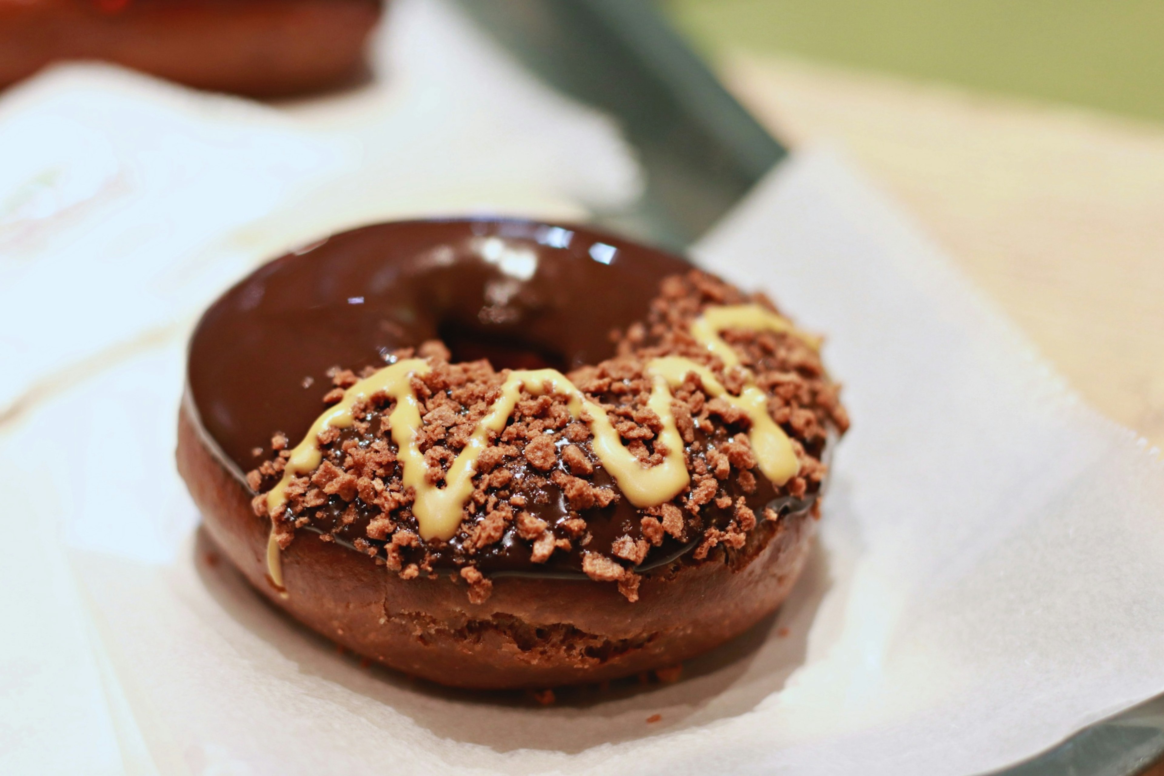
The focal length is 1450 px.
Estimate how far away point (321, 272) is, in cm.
21.0
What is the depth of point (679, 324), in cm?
20.9
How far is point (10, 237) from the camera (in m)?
0.263
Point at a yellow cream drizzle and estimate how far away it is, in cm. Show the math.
Location: (537, 384)
Opposite edges: (267, 495), (816, 341)
Span in pixels = sqrt((816 - 267)**2 + (495 - 341)**2) = 570 px
True span ~ 7.4 cm
Distance from the camera = focal length * true span / span in pixels = 1450 * 7.4 / 570 = 18.8 cm
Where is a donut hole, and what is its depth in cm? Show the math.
Location: (498, 348)
Opposite edges: (439, 334), (568, 365)
Span in pixels = sqrt((568 - 439)**2 + (365 - 334)**2) = 133 px
True span ~ 2.0 cm
Distance from the camera = focal length * true span / span in pixels = 1450 * 2.0 / 133 = 21.8 cm
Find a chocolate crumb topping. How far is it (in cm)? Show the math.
Location: (563, 466)
Opposite edges: (256, 513), (843, 410)
Span in pixels = sqrt((843 - 256)**2 + (513 - 410)**2) = 596 px
True span ~ 7.6 cm
Distance from the camera = focal length * true span / span in pixels = 1450 * 7.6 / 596 = 18.5 cm
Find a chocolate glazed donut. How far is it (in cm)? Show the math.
Location: (467, 570)
Opposite edges: (188, 379), (811, 532)
Span in pixels = sqrt((811 - 188)**2 + (532 - 379)**2) = 642 px
True span ~ 8.5 cm
Distance from the camera = focal length * true span / span in pixels = 1450 * 8.5 / 642 = 19.2 cm
